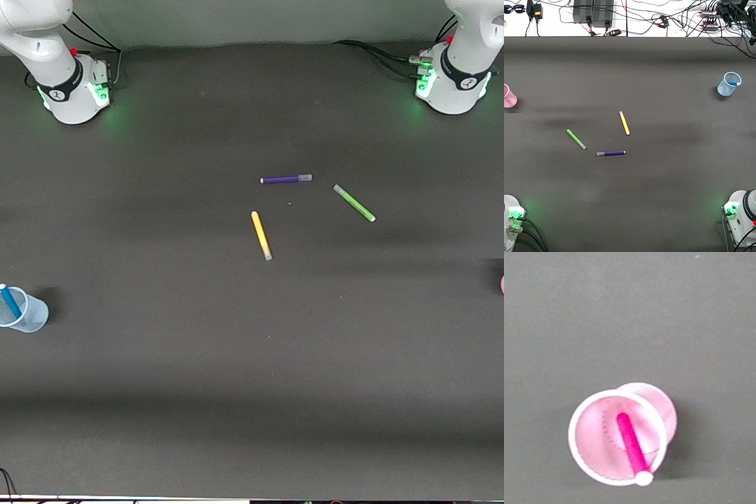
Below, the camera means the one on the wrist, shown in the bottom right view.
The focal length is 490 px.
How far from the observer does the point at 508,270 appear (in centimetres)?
56.7

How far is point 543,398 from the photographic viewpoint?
575 millimetres

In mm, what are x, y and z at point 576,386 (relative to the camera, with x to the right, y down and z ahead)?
(-56, 10, 565)

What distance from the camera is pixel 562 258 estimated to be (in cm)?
55.3

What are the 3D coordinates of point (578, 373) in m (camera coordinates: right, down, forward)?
(-0.053, -0.003, 0.562)

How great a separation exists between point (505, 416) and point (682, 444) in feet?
0.66

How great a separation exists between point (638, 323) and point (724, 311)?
0.301 ft

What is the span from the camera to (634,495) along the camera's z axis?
564 millimetres

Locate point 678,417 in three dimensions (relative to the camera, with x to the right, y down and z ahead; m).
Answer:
(0.054, 0.044, 0.542)

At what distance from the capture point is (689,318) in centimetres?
52.8

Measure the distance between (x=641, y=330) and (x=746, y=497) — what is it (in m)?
0.22

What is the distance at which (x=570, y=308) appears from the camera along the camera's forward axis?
1.826 ft

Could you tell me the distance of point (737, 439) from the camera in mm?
529

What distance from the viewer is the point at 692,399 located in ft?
1.76

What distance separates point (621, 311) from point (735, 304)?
120 mm

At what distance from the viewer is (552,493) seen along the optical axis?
58.6cm

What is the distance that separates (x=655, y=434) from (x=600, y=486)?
3.72 inches
